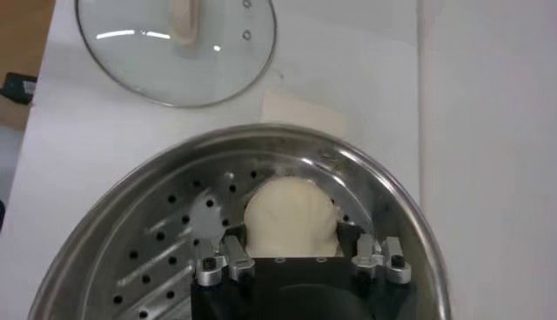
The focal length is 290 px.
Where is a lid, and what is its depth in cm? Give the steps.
Location: (184, 50)
Endpoints: (90, 53), (271, 53)
Apparent size = 271 - 90 = 181 px
Real size ≈ 26.2 cm
Distance from the camera = focal length × real size / apparent size = 290 × 26.2 / 181 = 42.0 cm
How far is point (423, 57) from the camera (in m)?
0.543
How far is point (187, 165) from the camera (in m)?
0.251
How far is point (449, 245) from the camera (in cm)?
49.6
